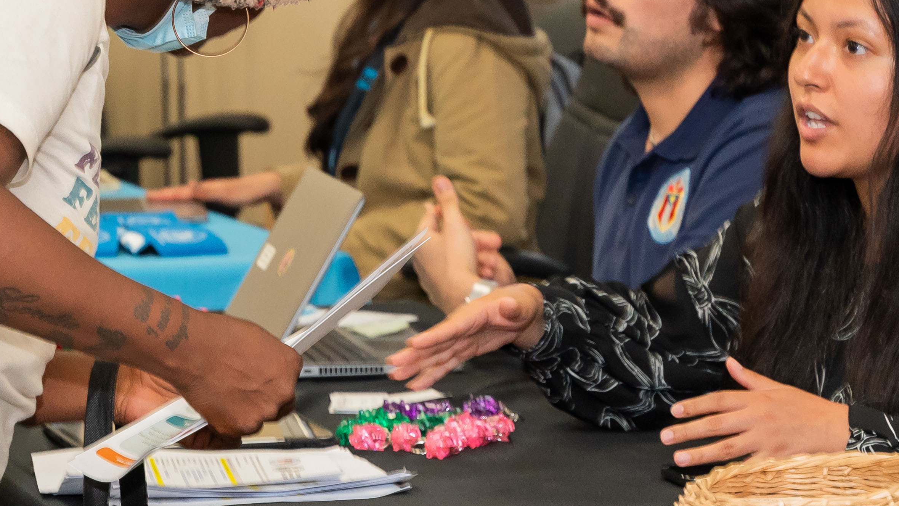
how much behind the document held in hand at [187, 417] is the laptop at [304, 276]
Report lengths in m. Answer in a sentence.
Subtracting the depth of the document held in hand at [187, 417] from that of the laptop at [304, 276] gives 0.53 metres.

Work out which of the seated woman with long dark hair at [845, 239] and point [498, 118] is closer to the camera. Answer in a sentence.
Between the seated woman with long dark hair at [845, 239] and point [498, 118], the one more in the foreground is the seated woman with long dark hair at [845, 239].

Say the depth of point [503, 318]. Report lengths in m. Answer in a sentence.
Looking through the camera, point [503, 318] is about 2.45 metres away.

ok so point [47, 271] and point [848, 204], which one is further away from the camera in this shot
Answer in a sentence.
Of point [47, 271] and point [848, 204], the more distant from the viewpoint is point [848, 204].

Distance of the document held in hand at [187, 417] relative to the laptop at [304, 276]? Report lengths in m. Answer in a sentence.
The 3D distance between the laptop at [304, 276] and the document held in hand at [187, 417] comes to 0.55 metres.

